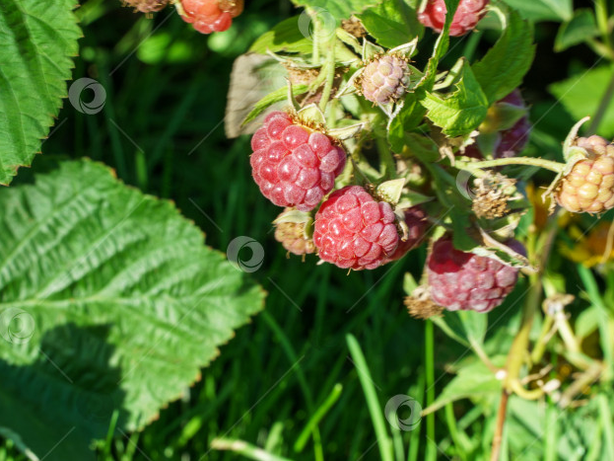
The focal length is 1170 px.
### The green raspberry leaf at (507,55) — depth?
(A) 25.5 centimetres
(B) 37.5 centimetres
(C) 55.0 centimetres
A

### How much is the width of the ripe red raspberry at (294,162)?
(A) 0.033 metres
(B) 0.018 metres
B

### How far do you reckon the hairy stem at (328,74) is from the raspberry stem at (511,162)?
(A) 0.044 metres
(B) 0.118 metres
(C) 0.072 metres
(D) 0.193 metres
A

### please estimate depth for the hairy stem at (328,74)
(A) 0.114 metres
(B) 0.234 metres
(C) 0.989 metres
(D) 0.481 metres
B

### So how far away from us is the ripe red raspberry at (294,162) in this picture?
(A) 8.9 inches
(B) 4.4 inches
A

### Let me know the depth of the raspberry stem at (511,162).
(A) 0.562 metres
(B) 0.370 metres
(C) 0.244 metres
C

